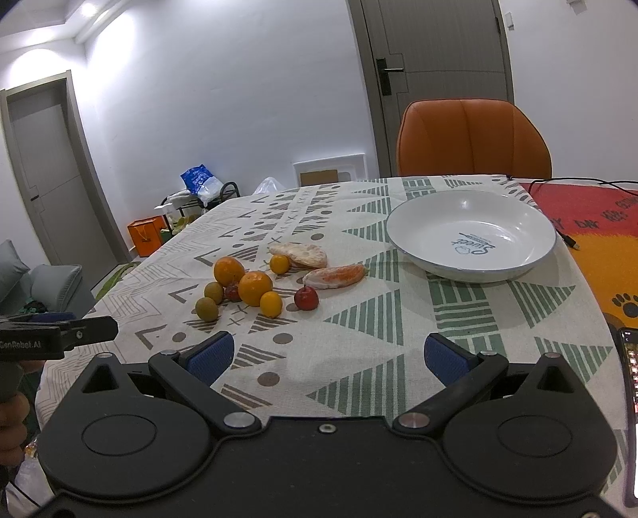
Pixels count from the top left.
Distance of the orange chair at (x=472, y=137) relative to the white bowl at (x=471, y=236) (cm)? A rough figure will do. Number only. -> 57
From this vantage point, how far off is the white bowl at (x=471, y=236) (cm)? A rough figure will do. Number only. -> 34
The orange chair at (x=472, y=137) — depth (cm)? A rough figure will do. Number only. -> 74
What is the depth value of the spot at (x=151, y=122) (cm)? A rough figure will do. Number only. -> 184
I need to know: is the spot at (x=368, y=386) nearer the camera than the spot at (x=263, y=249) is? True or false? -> True
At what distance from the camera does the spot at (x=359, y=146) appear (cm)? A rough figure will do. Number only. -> 170
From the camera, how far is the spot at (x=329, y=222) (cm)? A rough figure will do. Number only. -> 46
